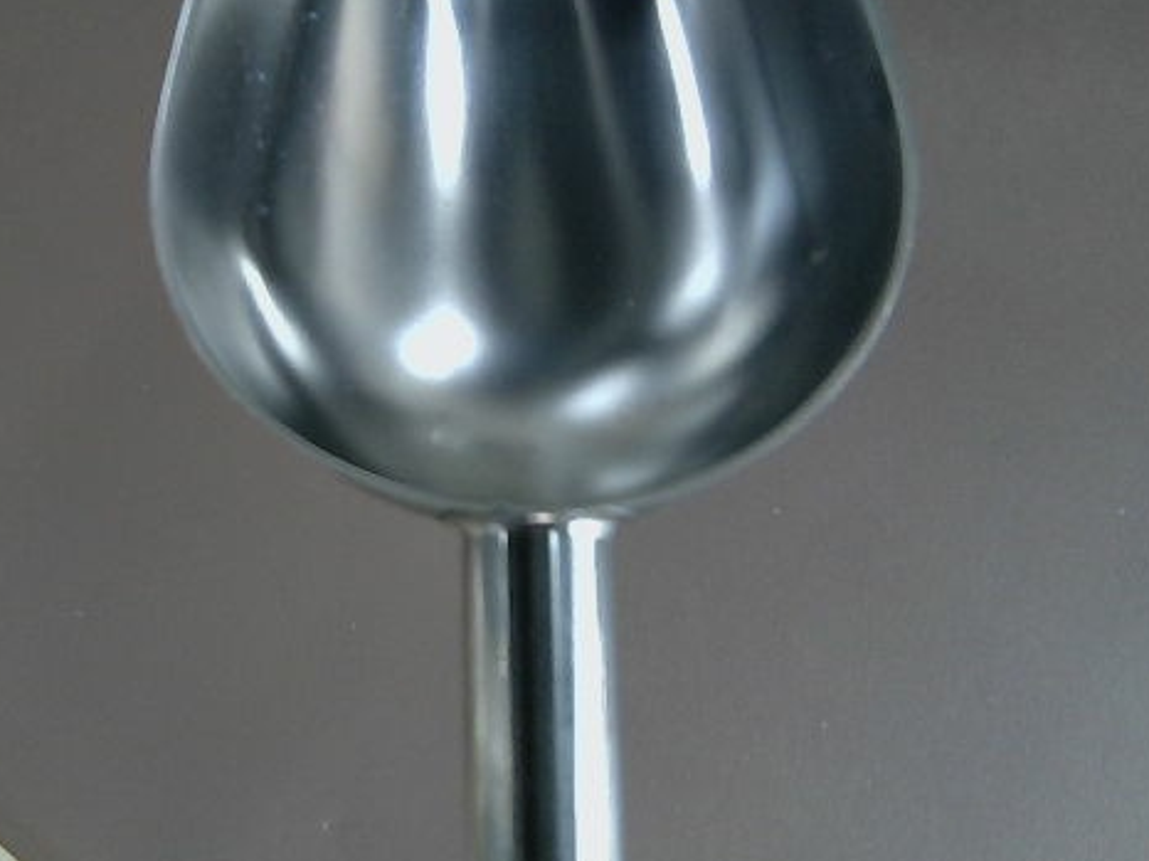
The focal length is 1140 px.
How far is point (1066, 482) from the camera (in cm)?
33.0
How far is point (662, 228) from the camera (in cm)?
13.7
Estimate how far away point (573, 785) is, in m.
0.11
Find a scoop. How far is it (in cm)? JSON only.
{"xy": [528, 181], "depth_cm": 13.6}
